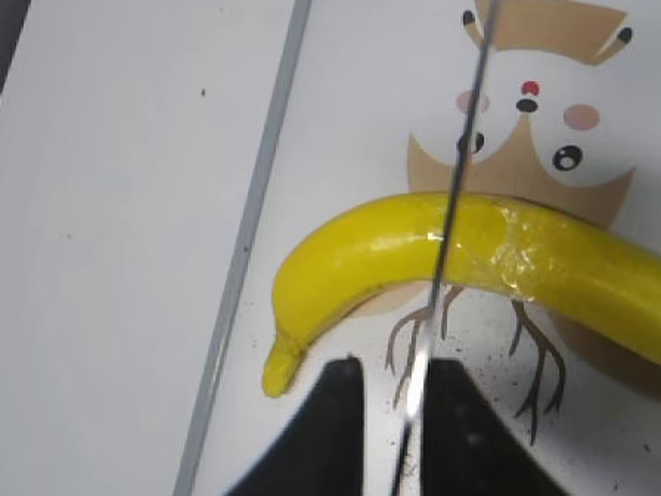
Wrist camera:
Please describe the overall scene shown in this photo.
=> A yellow banana, possibly artificial, lies on a white surface decorated with cartoon animal artwork in brown and tan. A grey strip runs diagonally along the left side, with a plain pale area beyond it. Blurred dark shapes, likely the gripper, appear at the bottom, and a thin rod-like object crosses the view in front of the banana.
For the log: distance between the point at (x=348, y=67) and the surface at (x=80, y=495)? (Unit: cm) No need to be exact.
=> 22 cm
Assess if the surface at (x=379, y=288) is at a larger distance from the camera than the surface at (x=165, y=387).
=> no
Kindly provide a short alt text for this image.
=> Yellow banana on a white surface with cartoon animal artwork
